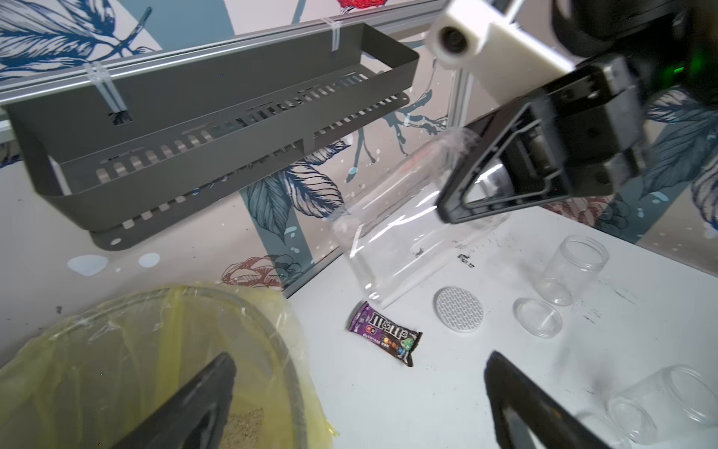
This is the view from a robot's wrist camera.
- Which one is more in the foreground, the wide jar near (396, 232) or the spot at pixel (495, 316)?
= wide jar near (396, 232)
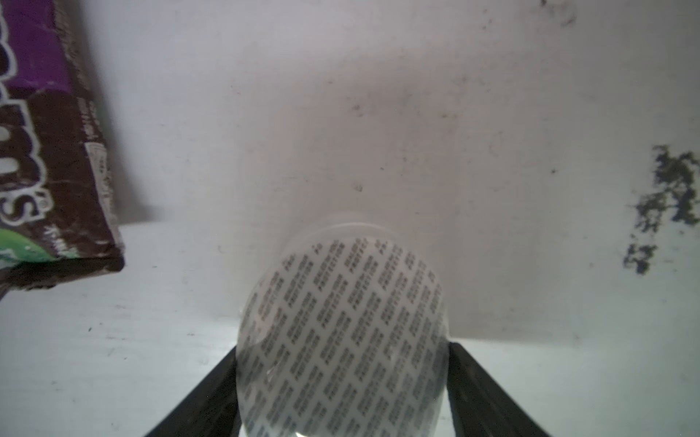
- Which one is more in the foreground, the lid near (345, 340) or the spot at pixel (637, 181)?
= lid near (345, 340)
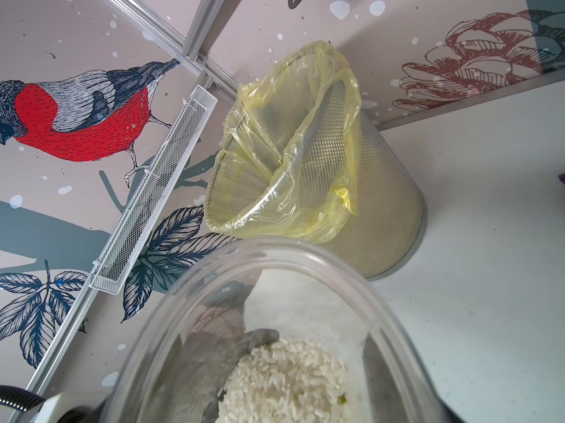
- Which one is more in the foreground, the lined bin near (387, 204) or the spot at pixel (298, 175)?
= spot at pixel (298, 175)
